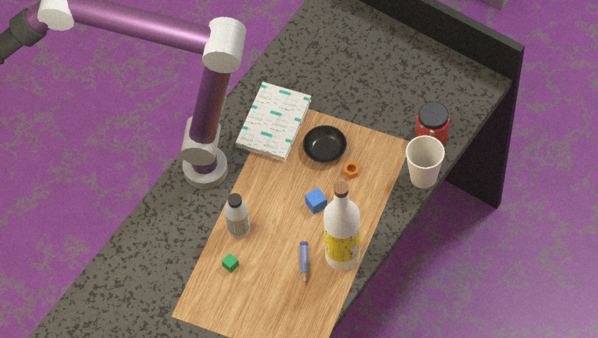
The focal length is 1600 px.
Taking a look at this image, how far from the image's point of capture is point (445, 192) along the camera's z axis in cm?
428.9

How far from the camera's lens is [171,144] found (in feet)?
14.414

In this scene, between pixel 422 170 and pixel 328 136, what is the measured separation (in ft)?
0.888

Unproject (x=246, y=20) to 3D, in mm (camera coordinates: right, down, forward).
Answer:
(-150, -427, 4595)

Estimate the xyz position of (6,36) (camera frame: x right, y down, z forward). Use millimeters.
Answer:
(-607, -276, 3332)

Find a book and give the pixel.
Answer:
[273, 121]

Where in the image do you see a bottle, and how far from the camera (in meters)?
(237, 217), 3.462 meters

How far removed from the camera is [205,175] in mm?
3591

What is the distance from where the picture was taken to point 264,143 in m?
3.646

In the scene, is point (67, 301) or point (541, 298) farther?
point (541, 298)

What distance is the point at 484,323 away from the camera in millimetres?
4093

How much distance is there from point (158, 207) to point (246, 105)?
328mm

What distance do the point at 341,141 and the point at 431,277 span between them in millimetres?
666

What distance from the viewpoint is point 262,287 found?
3.484m

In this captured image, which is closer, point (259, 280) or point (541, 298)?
point (259, 280)

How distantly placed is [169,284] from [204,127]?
1.174ft

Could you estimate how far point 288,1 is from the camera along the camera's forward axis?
4.624 metres

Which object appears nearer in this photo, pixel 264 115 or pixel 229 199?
pixel 229 199

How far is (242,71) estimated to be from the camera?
4.507m
